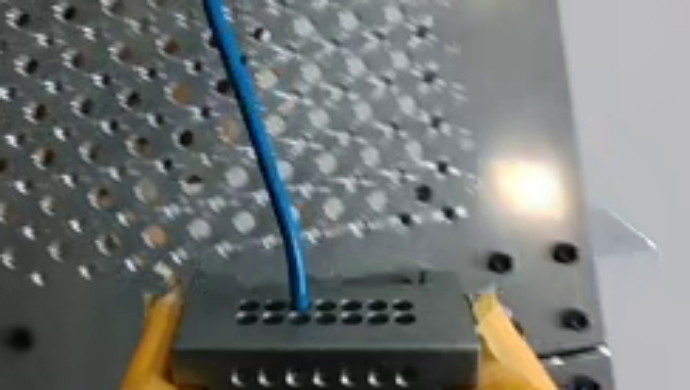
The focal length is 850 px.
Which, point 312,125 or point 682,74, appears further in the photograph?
point 682,74

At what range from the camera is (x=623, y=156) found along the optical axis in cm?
40.4

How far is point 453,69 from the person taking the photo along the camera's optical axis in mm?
377

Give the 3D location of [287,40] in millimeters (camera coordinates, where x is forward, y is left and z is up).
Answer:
(369, 25, 67)

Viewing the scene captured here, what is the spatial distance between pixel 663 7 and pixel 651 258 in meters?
0.117

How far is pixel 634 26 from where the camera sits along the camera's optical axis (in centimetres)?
40.3

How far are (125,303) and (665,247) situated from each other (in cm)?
25.0

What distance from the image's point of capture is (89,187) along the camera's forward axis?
0.363 meters

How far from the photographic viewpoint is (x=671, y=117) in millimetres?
406

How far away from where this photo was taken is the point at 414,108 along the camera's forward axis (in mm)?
376

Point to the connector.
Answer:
(326, 343)

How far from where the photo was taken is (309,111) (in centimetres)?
37.1

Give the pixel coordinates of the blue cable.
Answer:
(238, 80)

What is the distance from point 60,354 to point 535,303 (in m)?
0.210

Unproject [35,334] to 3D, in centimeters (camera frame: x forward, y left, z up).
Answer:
(36.3, 13.4, -6.0)

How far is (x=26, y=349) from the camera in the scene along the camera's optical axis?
36.3 centimetres

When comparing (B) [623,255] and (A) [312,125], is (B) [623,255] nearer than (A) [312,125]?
No

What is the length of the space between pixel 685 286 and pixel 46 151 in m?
0.299
